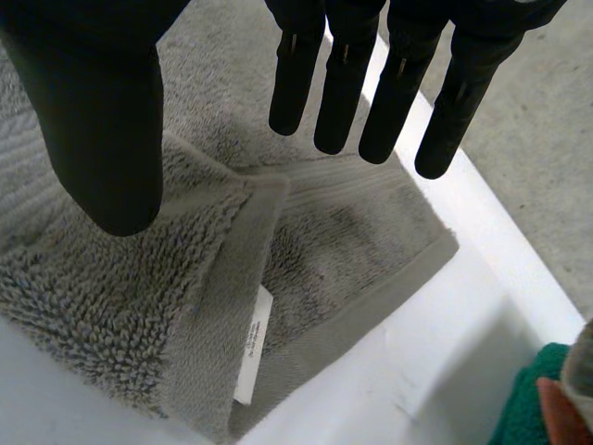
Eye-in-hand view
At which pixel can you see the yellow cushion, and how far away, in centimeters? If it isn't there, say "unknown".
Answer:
unknown
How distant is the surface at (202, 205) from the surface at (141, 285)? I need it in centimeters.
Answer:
4.0 cm
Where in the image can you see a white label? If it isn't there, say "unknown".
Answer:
(252, 357)
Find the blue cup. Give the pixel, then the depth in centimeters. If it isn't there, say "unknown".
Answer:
unknown
